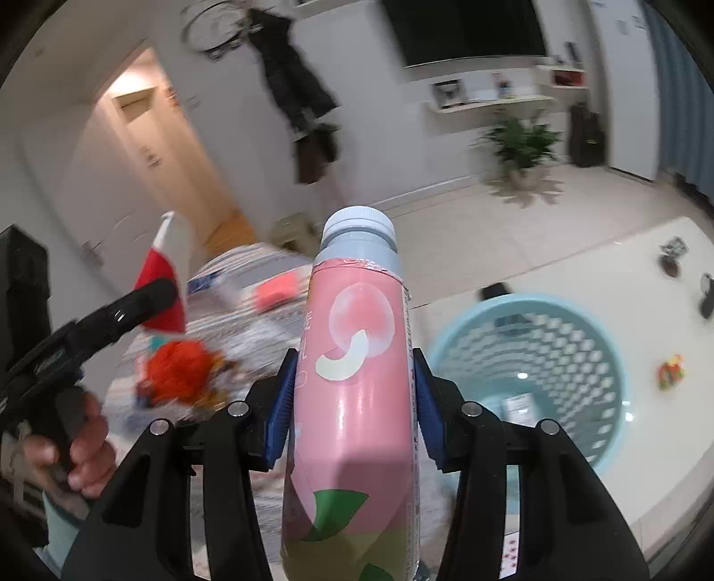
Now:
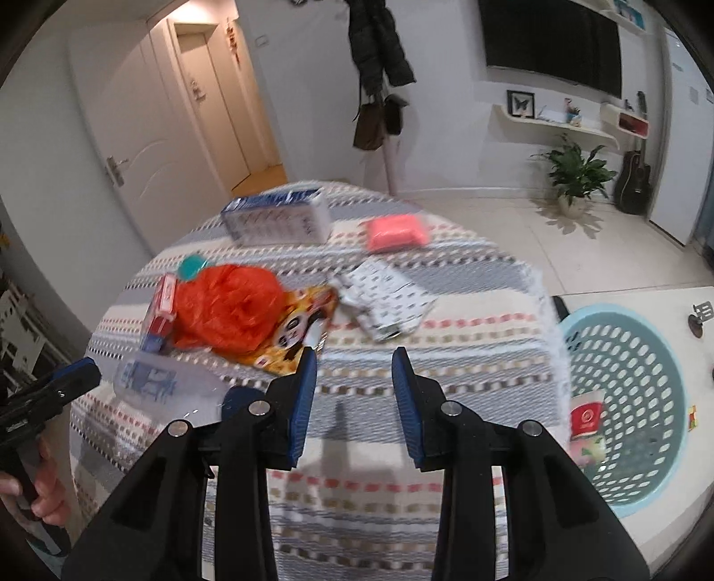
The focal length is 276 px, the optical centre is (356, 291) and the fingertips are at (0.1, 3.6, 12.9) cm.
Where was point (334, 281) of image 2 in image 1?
[233, 341]
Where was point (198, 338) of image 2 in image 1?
[165, 394]
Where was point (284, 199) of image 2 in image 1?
[199, 286]
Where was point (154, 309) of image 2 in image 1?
[137, 379]
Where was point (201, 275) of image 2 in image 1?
[157, 353]
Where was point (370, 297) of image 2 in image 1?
[251, 350]
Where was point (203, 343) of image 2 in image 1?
[168, 396]
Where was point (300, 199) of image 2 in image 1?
[206, 284]
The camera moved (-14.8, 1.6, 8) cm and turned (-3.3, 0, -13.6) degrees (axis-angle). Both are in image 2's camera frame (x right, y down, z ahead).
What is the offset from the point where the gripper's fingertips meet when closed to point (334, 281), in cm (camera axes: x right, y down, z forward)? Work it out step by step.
In image 1: (233, 341)
Lens distortion: too large to triangulate
Depth by eye ≈ 25.3 cm
Right of the camera = (x − centre x) × depth / focal length = (334 − 356) × 25.3 / 276 = -2.0 cm
Down from the camera = (y − centre y) × depth / focal length = (281 − 291) × 25.3 / 276 = -0.9 cm
From the fingertips = (right, down, depth) − fingertips = (-2.0, -0.9, 25.3) − (0.1, 3.6, 12.9) = (-2.1, -4.5, 12.4) cm
Between the fingers? no
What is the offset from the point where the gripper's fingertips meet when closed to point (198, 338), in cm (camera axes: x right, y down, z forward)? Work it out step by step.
In image 1: (165, 394)
Lens distortion: too large to triangulate
Depth by eye ≈ 22.0 cm
Right of the camera ≈ -14.4 cm
Down from the camera ≈ 4.4 cm
From the fingertips = (right, down, depth) − fingertips = (-14.4, 4.4, 22.0) − (0.1, 3.6, 12.9) = (-14.5, 0.8, 9.1) cm
Between the fingers? no
